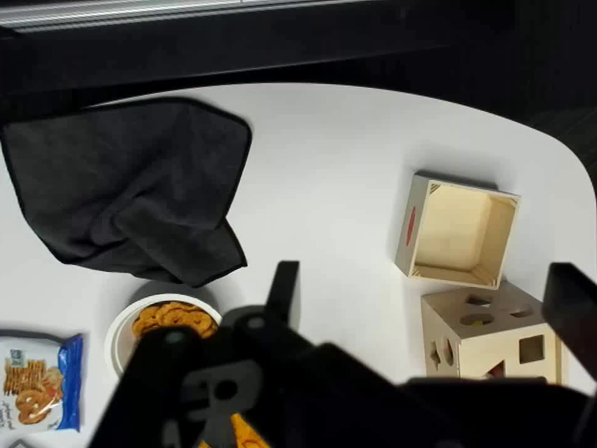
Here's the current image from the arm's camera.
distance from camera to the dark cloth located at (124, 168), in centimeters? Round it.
56 centimeters.

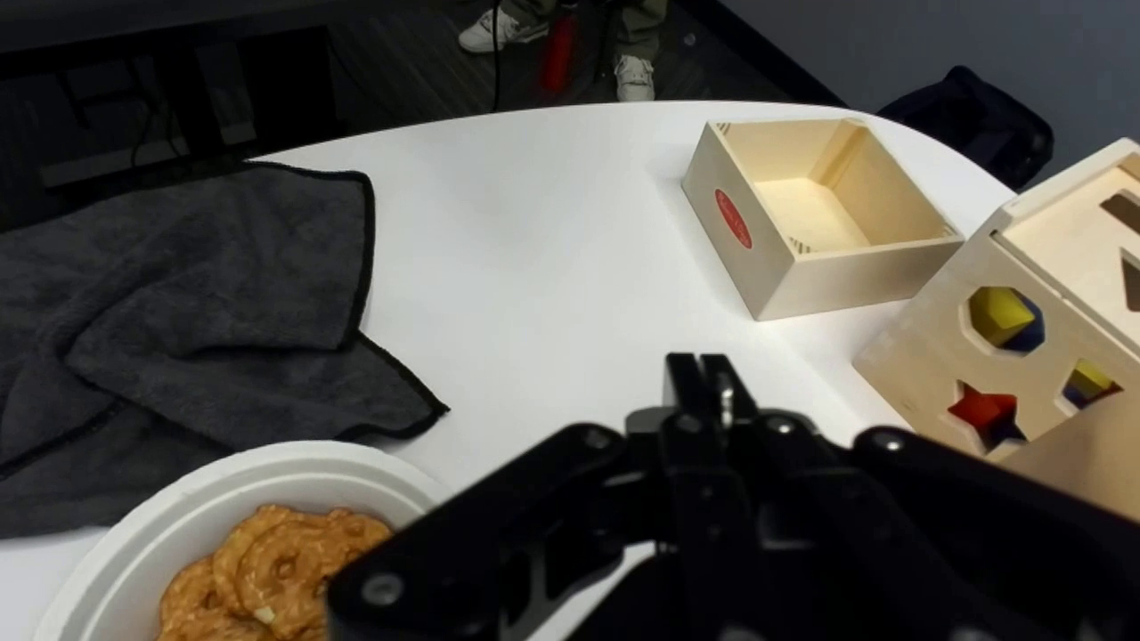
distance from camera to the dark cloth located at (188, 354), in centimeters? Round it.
33 centimeters.

